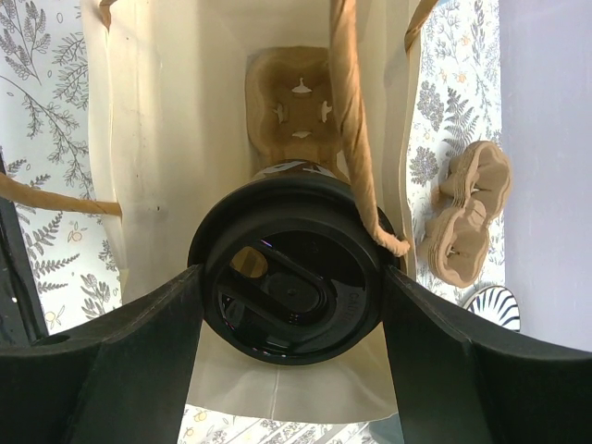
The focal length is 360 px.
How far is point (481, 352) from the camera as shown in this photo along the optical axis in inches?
2.60

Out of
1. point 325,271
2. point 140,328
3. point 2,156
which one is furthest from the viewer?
point 2,156

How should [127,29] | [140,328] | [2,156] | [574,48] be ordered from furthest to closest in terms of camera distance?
[574,48] → [2,156] → [127,29] → [140,328]

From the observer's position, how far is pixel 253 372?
6.82 inches

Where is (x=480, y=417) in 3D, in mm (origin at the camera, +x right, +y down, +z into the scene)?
(34, 35, 66)

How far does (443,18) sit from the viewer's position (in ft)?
1.752

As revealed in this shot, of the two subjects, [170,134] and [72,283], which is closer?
[170,134]

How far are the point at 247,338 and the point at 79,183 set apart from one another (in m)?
0.255

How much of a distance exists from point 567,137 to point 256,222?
64.7 cm

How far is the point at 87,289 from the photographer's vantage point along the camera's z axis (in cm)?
32.9

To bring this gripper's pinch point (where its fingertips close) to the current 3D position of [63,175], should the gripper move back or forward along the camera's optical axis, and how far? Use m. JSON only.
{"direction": "forward", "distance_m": 0.162}

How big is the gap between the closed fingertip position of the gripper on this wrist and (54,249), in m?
0.266

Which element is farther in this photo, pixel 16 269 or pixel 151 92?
pixel 16 269

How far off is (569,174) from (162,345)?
0.691 meters

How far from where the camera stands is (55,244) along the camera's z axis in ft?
1.025

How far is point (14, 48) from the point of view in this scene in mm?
286

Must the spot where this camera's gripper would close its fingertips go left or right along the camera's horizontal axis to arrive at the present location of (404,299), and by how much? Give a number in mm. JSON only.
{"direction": "right", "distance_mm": 35}

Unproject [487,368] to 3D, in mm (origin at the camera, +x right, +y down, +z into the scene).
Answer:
(34, 25, 64)

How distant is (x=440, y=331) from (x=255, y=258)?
77 mm

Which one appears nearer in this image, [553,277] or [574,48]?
[574,48]

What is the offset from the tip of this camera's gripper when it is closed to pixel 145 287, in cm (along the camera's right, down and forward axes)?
(-7.1, 1.0, 2.6)

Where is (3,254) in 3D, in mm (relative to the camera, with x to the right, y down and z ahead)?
(-242, 24, 297)

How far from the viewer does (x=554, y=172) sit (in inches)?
23.58

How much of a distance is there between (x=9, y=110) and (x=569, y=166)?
2.401ft

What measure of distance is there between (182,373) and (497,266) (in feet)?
2.261

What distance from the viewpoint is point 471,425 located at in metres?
0.071

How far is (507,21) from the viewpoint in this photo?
61.3 centimetres
